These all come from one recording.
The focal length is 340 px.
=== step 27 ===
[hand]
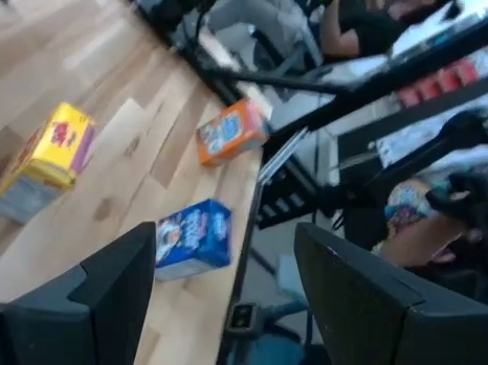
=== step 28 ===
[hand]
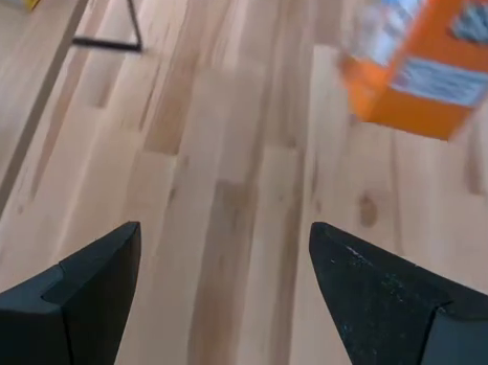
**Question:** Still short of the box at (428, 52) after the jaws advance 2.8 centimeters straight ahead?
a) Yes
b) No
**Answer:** a)

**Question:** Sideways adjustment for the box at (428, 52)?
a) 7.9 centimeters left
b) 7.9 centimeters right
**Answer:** b)

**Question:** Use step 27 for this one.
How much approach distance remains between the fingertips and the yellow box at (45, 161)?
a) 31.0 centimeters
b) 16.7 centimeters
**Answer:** b)

